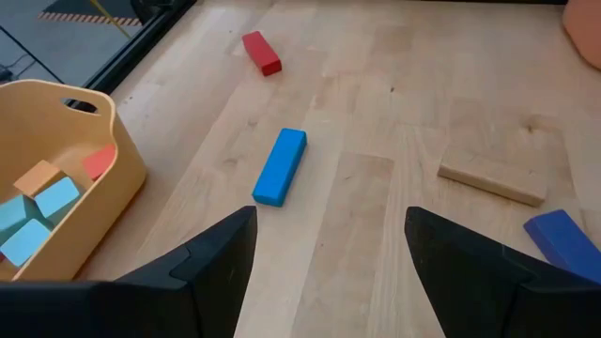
- What's the lateral misalignment of the blue block located at (276,176) relative to the jaws?
- 0.03 metres to the left.
- how far from the red block located at (266,59) are the gripper tips right now
- 0.30 metres.
- How big is the sideways gap from the hand to the blue brick located at (57,198), and which way?
- 0.21 metres to the left.
- How far does the TCP still need to travel forward to reach the level of the blue block located at (276,176)?
- 0.15 metres.
